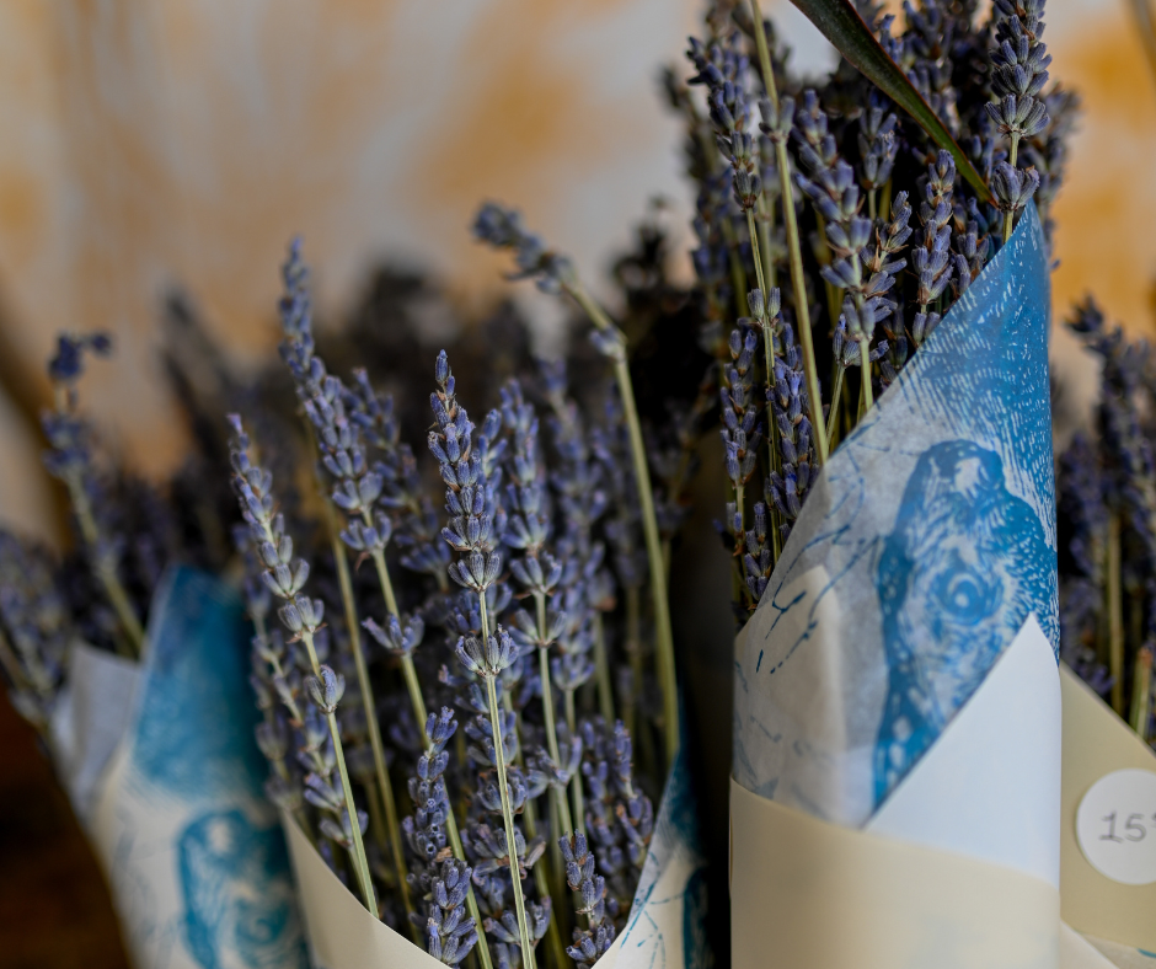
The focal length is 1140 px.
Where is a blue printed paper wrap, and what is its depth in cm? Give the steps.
Pixel: (911, 557)
Edges: (798, 808), (1034, 213)
Size in pixels = sqrt((1034 - 798)**2 + (808 - 213)**2) = 640 px
Actual size ~ 13.7 cm
Distance = focal length * actual size / size in pixels = 1140 * 13.7 / 640 = 24.4 cm
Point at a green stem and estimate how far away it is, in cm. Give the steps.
Pixel: (646, 523)
Edges: (579, 283), (672, 759)
Size in pixels = sqrt((672 - 579)**2 + (759 - 283)**2) = 485 px
Actual size ~ 13.1 cm
Distance = focal length * actual size / size in pixels = 1140 * 13.1 / 485 = 30.8 cm
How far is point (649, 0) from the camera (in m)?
0.42
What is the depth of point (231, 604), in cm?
37.9
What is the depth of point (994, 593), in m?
0.24
